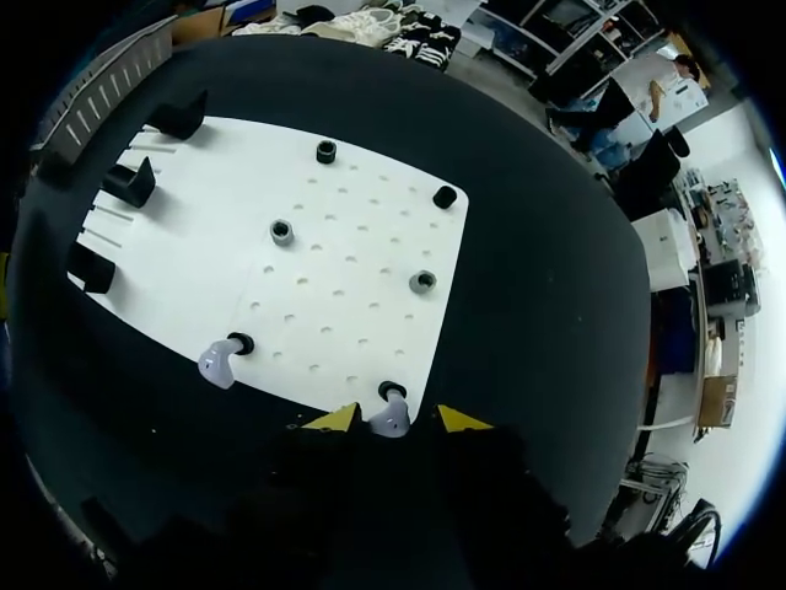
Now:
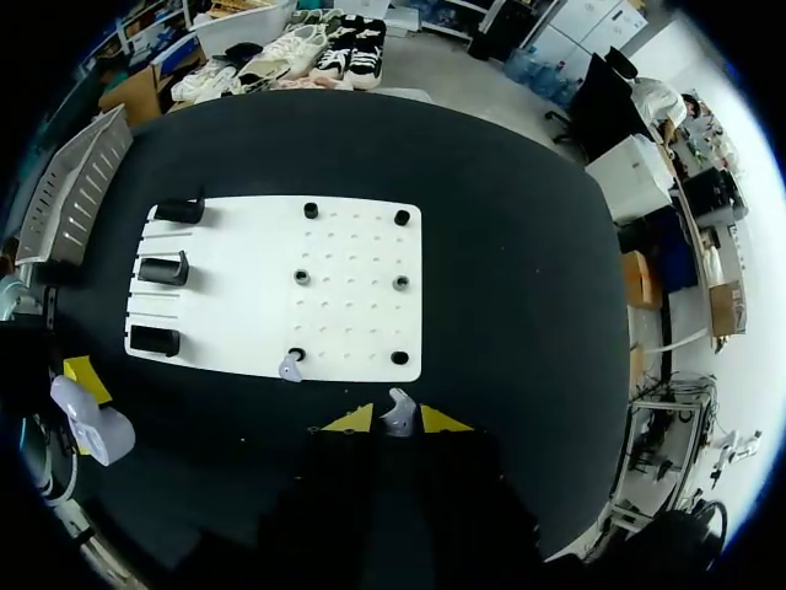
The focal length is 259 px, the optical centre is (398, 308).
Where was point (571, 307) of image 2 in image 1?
[602, 370]
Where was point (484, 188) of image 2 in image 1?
[541, 204]
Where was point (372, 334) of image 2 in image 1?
[361, 346]
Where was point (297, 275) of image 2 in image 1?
[277, 229]
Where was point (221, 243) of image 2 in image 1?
[203, 167]
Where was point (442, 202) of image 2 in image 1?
[491, 202]
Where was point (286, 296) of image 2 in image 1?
[253, 255]
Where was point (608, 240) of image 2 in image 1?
[644, 303]
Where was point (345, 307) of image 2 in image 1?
[332, 295]
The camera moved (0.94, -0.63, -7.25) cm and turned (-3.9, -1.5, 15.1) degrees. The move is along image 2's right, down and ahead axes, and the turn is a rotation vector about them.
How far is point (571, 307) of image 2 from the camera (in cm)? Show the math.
In image 1: (602, 370)
Lens distortion: too large to triangulate
Depth ≈ 27.2 cm
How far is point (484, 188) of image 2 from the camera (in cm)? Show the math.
In image 1: (541, 204)
Lens distortion: too large to triangulate
Depth ≈ 26.6 cm
